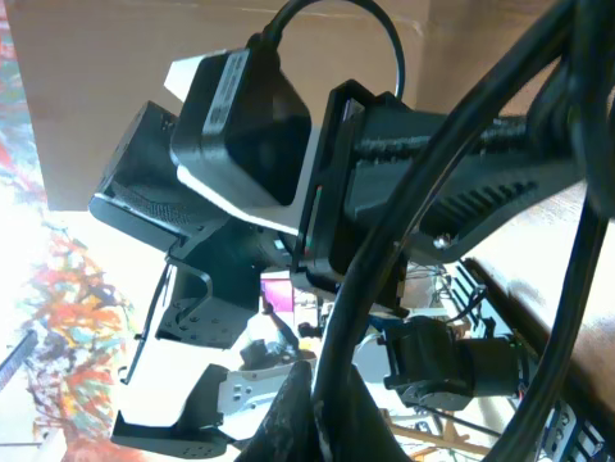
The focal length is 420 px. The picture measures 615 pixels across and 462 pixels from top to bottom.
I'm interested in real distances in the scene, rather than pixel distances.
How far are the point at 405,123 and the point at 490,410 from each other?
0.389 metres

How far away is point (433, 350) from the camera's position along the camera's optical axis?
41.1cm

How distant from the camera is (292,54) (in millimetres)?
821

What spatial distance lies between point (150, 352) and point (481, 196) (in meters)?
0.264

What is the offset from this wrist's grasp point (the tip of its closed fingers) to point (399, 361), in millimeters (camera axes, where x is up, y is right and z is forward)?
(-97, 88, 322)

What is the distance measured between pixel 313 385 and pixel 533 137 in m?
0.101

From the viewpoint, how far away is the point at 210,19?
31.14 inches

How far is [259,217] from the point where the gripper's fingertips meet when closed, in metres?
0.080

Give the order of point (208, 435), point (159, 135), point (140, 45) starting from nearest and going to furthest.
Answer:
point (159, 135)
point (208, 435)
point (140, 45)

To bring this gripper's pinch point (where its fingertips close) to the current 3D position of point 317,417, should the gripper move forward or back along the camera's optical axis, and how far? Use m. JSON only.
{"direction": "back", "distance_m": 0.023}

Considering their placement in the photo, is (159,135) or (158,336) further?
(158,336)

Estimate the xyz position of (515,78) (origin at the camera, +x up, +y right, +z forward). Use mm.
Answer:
(30, 41, 79)

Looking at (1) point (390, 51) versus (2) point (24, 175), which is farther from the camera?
(2) point (24, 175)

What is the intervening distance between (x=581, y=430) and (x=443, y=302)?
29.8 cm

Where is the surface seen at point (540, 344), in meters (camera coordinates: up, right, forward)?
(-0.126, 0.258, 0.445)

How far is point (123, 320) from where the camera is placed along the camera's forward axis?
99.08 inches

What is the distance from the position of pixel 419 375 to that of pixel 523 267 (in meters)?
0.193

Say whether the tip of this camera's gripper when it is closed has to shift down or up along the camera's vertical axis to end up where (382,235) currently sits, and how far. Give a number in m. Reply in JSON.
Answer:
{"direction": "up", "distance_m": 0.034}

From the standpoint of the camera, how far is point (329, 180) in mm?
173

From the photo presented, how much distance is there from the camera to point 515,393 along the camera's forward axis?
41.8 centimetres

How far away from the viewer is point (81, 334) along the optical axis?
257.1 centimetres

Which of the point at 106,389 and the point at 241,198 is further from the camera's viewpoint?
the point at 106,389

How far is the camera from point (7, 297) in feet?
8.130

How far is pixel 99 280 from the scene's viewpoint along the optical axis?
7.964ft

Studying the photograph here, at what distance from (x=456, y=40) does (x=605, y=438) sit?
588 millimetres

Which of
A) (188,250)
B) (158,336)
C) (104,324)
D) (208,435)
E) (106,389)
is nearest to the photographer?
(188,250)

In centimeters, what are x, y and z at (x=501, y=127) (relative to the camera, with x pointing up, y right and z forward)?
(3.4, 6.4, 13.4)
